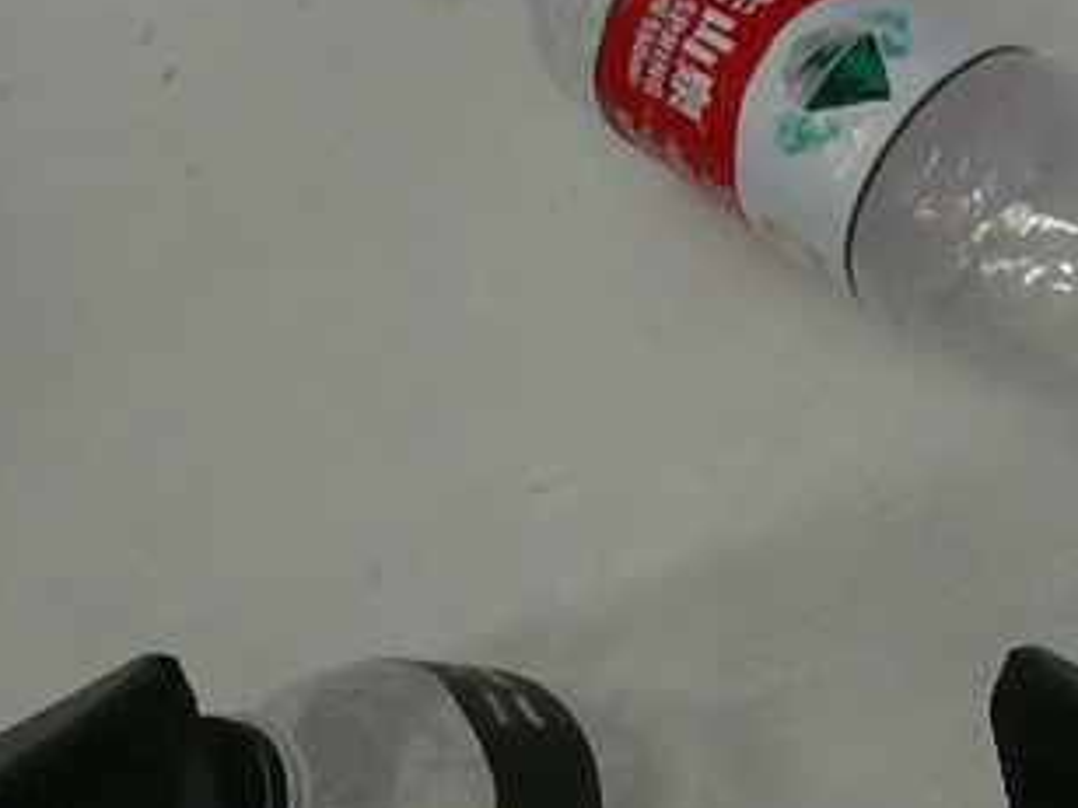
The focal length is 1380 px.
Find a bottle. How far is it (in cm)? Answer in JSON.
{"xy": [985, 201], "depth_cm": 27.0}
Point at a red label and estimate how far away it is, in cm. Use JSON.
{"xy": [705, 8], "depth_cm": 30.9}
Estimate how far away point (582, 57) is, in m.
0.34
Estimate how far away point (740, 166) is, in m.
0.31
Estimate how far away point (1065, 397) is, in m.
0.29
